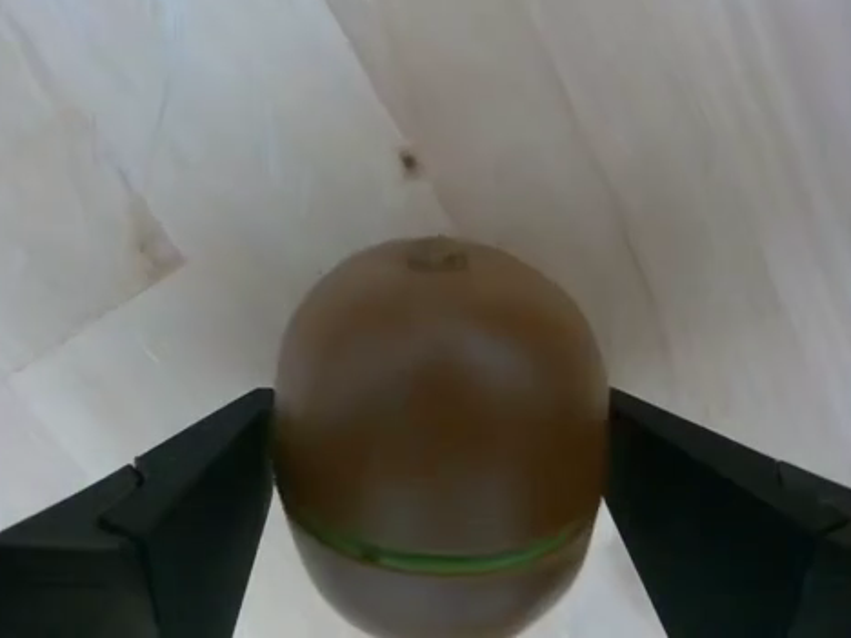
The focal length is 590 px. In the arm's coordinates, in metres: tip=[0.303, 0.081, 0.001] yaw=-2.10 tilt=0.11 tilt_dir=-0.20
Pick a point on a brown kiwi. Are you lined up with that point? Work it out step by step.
Brown kiwi: pixel (437, 420)
Spot straight below the gripper: (439, 419)
Gap right in the image ≈ -0.001 m
Gap up in the image ≈ 0.010 m
Image right, in the arm's axes = (cos(yaw), sin(yaw)) = (cos(-2.10), sin(-2.10)) = (-0.505, -0.863)
Image up, in the arm's axes = (-sin(yaw), cos(yaw)) = (0.863, -0.505)
Move = gap right × image right + gap up × image up = -0.001 × (-0.505, -0.863) + 0.010 × (0.863, -0.505) = (0.009, -0.004) m
New position = tip + move = (0.303, 0.081) + (0.009, -0.004) = (0.312, 0.077) m
Distance to move = √(0.009² + (-0.004)²) = 0.010 m
Lined up (within 0.02 m)? 0.010 < 0.02, so yes
